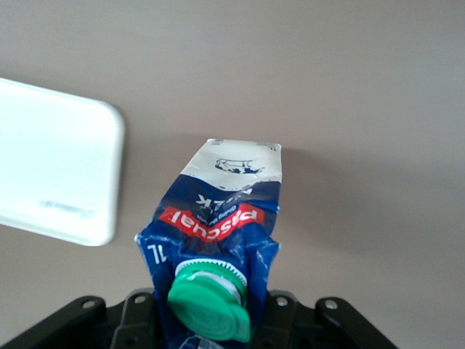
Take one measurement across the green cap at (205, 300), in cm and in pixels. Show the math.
Real span ~ 3.2 cm
Edges: (167, 298), (245, 303)
Span in pixels = sqrt((245 - 167)**2 + (303 - 298)**2) = 78 px
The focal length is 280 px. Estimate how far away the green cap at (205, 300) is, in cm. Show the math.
Depth = focal length * real span / span in pixels = 280 * 3.2 / 78 = 11.5 cm
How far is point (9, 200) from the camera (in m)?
0.418
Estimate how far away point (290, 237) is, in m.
0.395
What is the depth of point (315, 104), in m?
0.341
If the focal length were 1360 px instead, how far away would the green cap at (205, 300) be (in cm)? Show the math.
Depth = focal length * real span / span in pixels = 1360 * 3.2 / 78 = 55.8 cm
